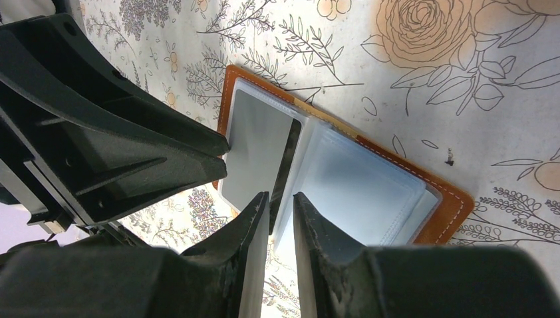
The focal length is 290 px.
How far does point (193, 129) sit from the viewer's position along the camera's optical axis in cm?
18.5

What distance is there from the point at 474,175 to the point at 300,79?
0.319ft

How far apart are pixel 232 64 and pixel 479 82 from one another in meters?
0.144

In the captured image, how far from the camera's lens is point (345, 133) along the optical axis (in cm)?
15.1

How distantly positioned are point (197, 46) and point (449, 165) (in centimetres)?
18.7

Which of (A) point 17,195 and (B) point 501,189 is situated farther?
(A) point 17,195

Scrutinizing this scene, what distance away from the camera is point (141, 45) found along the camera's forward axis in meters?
0.275

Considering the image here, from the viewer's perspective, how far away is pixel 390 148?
0.451 feet

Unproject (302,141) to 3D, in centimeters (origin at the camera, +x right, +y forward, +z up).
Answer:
(1.2, 16.2, 1.0)

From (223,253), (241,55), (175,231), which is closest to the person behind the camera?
(223,253)

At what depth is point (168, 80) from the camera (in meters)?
0.257

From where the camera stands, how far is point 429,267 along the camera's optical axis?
1.22 inches

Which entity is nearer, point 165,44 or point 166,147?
point 166,147

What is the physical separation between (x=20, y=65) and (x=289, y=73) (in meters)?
0.126

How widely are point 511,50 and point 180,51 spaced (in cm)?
21.6

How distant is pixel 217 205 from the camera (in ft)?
0.823

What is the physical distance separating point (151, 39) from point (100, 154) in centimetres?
15.1

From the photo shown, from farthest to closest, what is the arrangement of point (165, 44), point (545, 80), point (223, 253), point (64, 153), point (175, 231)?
point (175, 231) > point (165, 44) > point (64, 153) > point (545, 80) > point (223, 253)

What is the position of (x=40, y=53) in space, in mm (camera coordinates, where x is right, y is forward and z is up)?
(-128, 154, 57)

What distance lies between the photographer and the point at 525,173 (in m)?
0.106

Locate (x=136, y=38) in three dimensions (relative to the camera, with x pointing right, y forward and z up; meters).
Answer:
(-0.138, 0.277, 0.116)

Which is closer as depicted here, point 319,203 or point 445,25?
point 445,25

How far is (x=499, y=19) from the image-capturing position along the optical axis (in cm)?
10.1
